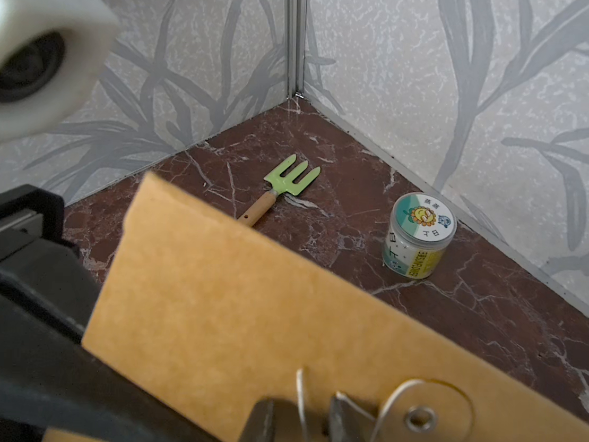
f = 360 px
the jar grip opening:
7.5cm
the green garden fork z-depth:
61.6cm
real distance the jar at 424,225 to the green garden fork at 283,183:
24.9cm
